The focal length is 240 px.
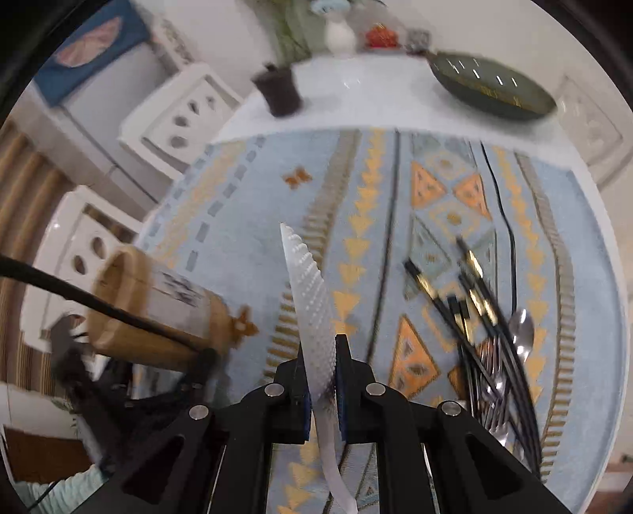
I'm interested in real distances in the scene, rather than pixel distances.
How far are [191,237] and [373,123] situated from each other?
1.061 ft

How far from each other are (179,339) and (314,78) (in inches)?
24.93

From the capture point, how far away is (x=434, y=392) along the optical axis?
0.168m

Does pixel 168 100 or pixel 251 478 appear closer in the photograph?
pixel 251 478

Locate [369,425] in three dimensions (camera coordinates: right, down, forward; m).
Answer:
(0.017, 0.046, 0.067)

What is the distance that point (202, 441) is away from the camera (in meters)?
0.053

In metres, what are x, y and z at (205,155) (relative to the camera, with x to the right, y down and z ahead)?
(-0.223, -0.249, 0.404)

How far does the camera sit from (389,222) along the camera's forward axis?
0.772 feet

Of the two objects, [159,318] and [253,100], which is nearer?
[159,318]

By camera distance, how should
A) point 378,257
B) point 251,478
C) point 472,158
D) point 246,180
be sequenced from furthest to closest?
point 246,180 → point 472,158 → point 378,257 → point 251,478

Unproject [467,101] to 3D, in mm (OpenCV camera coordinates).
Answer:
(257, -308, 274)

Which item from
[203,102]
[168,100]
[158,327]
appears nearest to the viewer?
[158,327]

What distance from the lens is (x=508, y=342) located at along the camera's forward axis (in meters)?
0.158

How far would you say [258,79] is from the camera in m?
0.315

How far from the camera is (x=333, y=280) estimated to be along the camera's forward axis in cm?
22.7

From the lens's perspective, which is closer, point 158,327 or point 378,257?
point 158,327

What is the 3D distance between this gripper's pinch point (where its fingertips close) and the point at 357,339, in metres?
0.081

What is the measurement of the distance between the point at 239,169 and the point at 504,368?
16.74 inches

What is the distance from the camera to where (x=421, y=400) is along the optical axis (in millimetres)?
169

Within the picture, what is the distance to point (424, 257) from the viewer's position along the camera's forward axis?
21.3cm

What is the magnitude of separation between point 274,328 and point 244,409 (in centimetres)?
15.7

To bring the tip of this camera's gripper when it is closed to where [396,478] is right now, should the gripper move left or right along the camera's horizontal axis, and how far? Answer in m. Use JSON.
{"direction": "right", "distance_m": 0.017}

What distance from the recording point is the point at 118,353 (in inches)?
4.85

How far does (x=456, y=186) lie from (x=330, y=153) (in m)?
0.175

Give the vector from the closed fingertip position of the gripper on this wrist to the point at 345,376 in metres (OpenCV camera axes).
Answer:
(0.010, 0.000, -0.042)

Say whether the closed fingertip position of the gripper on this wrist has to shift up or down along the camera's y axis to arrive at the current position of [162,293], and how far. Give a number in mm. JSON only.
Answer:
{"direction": "up", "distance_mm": 27}

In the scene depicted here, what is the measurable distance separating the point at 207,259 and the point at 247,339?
0.120m
